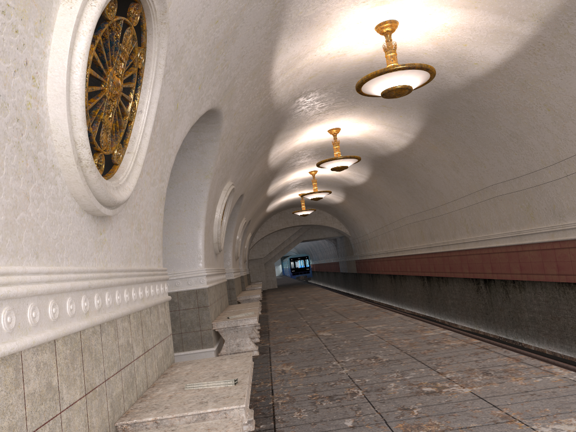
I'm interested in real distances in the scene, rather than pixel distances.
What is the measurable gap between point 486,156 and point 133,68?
26.6 ft

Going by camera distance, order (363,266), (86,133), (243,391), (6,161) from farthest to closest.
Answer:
1. (363,266)
2. (243,391)
3. (86,133)
4. (6,161)

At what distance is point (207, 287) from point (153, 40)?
14.2 feet

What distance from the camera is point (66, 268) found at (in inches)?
76.5

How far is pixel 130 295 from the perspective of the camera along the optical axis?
2.85 m

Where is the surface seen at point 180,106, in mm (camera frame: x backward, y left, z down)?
(-3871, 836, -853)

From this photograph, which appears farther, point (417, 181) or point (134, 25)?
point (417, 181)

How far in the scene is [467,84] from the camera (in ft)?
25.6

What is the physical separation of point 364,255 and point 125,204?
2156 centimetres

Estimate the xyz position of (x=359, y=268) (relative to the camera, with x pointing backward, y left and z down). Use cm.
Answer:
(-2542, -363, 265)

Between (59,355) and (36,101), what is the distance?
91 centimetres

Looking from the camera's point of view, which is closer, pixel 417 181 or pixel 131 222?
pixel 131 222

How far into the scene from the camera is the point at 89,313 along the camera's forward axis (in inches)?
85.1

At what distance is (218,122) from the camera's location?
5.66 meters

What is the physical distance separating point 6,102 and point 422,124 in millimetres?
9309

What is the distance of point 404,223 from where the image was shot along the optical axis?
636 inches

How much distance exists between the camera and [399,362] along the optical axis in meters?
5.12

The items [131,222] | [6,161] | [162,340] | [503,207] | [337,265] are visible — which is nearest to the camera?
[6,161]

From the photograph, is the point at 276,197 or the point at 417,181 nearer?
the point at 417,181

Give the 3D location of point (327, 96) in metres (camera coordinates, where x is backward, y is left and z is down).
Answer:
(-8.70, -0.68, -2.08)

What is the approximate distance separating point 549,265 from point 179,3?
7.77 metres

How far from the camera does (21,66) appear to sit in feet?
5.30

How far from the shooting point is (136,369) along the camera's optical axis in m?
2.80
